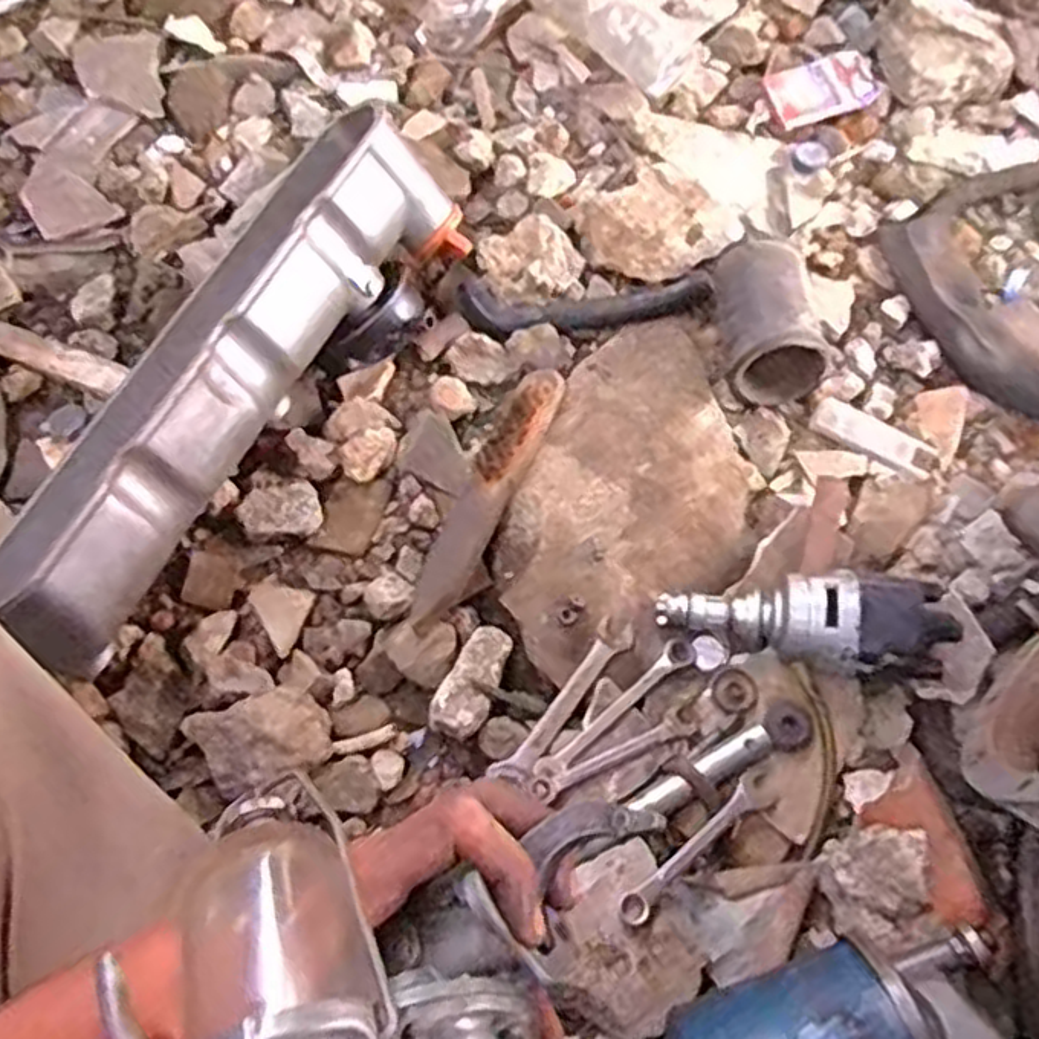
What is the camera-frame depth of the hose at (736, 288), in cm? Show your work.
Edges: (465, 321), (808, 278)
Physical size across the view ≈ 28.5 cm
Apparent size = √((808 - 465)² + (321 - 278)²) = 346 px
Focal length ≈ 940 px
Distance = focal length · physical size / apparent size = 940 · 28.5 / 346 = 77.4 cm
